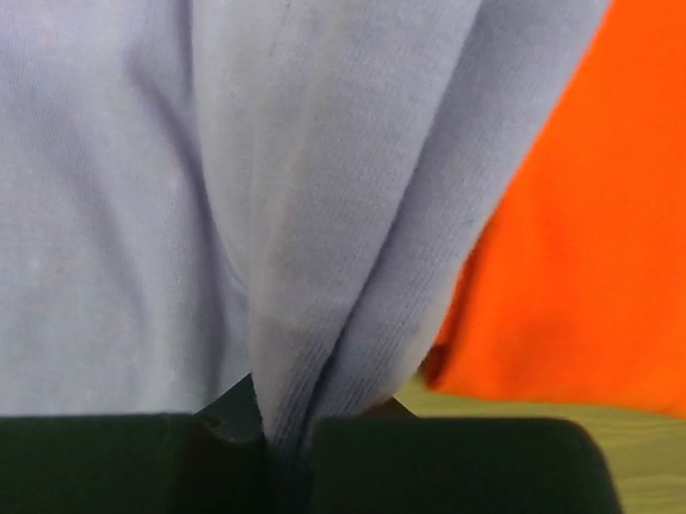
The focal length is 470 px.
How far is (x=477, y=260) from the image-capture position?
0.604ft

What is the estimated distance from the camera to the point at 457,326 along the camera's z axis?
0.187 metres

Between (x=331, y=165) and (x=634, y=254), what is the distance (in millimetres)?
188

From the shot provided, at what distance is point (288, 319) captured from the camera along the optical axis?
8.2cm

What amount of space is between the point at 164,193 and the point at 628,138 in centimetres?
18.7

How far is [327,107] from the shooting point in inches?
2.87

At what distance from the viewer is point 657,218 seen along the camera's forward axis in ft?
0.687

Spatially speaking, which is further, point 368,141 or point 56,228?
point 56,228

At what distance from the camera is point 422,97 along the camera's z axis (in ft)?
0.233

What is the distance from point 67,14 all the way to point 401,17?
0.134 meters

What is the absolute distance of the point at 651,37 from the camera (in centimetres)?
19.0

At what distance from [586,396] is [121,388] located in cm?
20.2

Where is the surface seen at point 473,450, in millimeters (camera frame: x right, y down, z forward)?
(9, 13, 32)

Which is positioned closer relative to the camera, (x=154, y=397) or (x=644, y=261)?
(x=154, y=397)

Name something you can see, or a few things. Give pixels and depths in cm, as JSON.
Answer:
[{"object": "lavender t-shirt", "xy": [130, 160], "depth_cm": 16.0}, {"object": "orange t-shirt", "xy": [570, 220], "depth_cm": 19.6}]

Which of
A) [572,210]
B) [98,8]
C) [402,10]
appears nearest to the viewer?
[402,10]

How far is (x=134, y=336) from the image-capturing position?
6.78 inches

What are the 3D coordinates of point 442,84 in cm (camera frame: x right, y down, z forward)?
(1.5, -2.6, 7.1)
